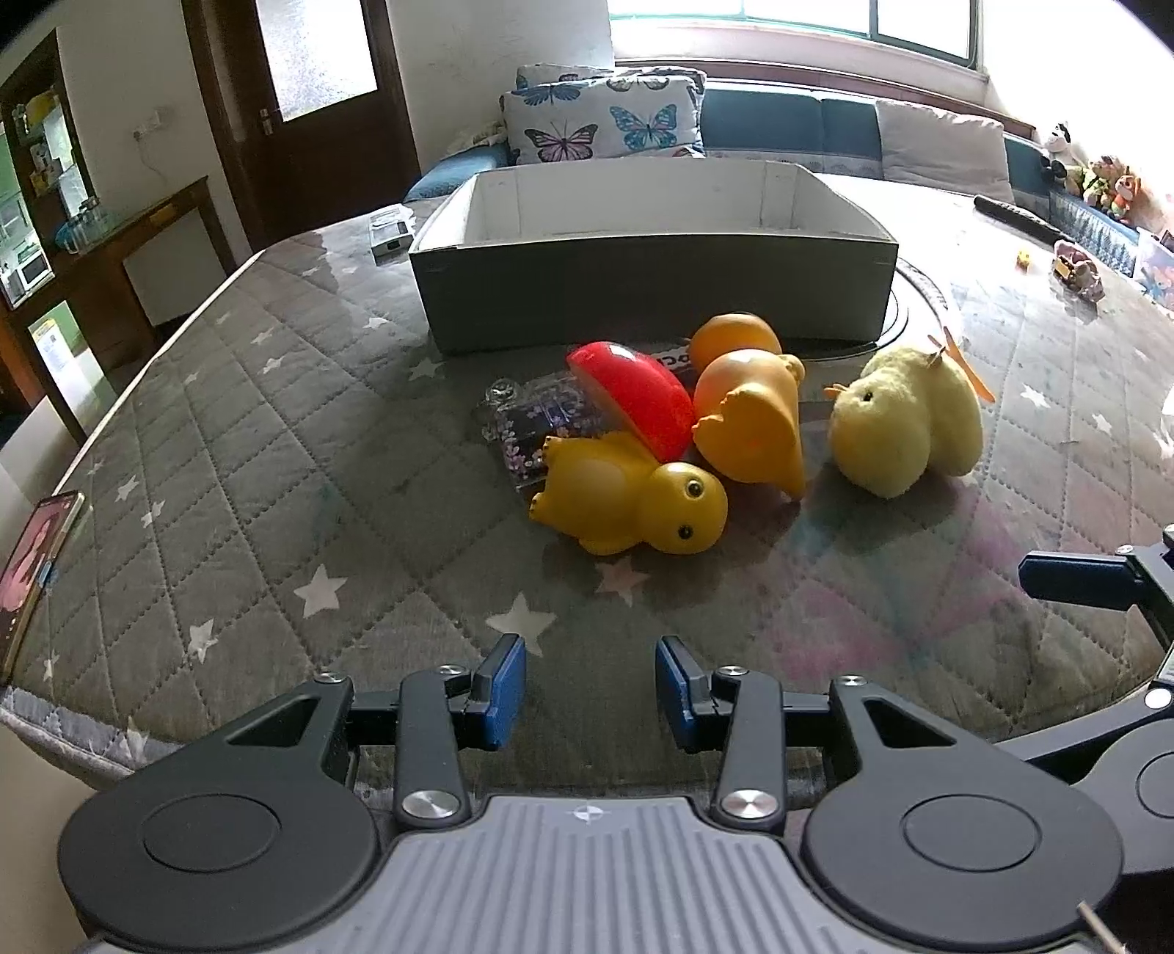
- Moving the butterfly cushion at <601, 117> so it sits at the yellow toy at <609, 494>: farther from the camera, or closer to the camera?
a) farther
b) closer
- b)
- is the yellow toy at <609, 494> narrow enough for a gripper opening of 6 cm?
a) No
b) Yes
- b)
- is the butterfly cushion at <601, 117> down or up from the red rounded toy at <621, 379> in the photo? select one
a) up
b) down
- a)
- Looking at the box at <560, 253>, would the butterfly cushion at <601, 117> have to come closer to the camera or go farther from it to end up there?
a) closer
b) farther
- a)
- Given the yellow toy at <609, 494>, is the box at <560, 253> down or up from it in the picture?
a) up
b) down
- a)
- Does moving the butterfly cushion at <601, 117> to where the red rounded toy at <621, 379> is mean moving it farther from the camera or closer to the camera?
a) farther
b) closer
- b)
